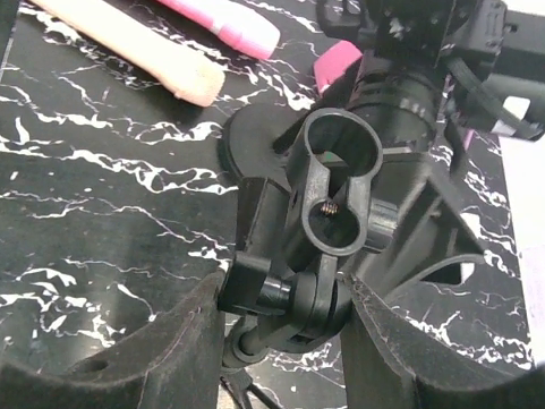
The distance between the camera and pixel (x=320, y=376) comes out to 9.2 centimetres.
Along the camera's viewing axis, pixel (x=337, y=278) is 11.9 centimetres out.
The actual distance between pixel (x=79, y=36) and pixel (x=337, y=278) is close to 40.0 centimetres.
The distance from the camera to pixel (x=79, y=36) is 42.2 centimetres.
Along the camera's viewing axis, pixel (x=467, y=75) is 25.3 centimetres out.
The depth of pixel (x=202, y=77) is 42.6 centimetres.
Going straight from pixel (x=467, y=75) to pixel (x=202, y=77) covers 25.2 centimetres.
Pixel (x=366, y=303) has a depth from the camera of 11.1 centimetres.
